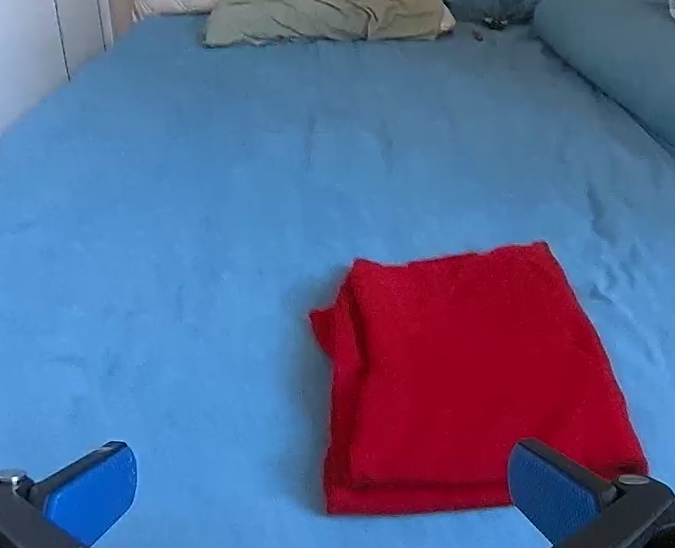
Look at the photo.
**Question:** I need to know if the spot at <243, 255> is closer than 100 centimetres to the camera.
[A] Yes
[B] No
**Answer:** A

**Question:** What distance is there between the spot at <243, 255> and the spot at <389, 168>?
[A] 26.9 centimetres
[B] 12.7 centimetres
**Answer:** A

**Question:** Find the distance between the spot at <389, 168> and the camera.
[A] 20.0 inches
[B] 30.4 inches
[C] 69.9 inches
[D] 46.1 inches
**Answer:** B

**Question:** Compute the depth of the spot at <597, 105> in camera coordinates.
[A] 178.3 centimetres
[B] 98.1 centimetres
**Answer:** B

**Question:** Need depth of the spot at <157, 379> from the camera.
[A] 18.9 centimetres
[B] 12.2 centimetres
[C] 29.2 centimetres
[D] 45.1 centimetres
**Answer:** D

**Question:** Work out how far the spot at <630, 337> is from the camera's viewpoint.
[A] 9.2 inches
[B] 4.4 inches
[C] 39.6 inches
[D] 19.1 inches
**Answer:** D

